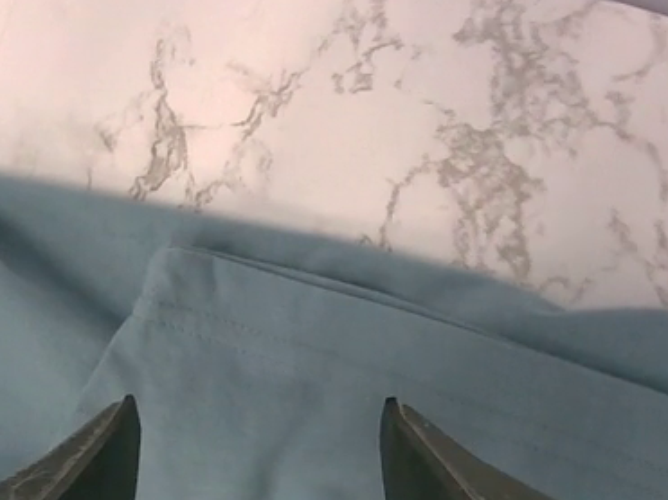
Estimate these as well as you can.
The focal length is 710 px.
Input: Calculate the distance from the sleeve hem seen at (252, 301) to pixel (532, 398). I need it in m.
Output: The 3D distance between the sleeve hem seen at (252, 301) and pixel (532, 398) comes to 0.084m.
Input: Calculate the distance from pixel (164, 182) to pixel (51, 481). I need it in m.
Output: The 3D distance between pixel (164, 182) and pixel (51, 481) comes to 0.142m.
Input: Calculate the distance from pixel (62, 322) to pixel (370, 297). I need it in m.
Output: The 3D distance between pixel (62, 322) and pixel (370, 297) comes to 0.100m.
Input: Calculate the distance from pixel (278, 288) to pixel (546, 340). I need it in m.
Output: The 3D distance between pixel (278, 288) and pixel (546, 340) comes to 0.077m.
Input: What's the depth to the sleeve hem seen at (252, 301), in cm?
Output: From the lens, the sleeve hem seen at (252, 301) is about 20.8cm away.
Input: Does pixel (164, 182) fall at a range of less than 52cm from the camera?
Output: yes
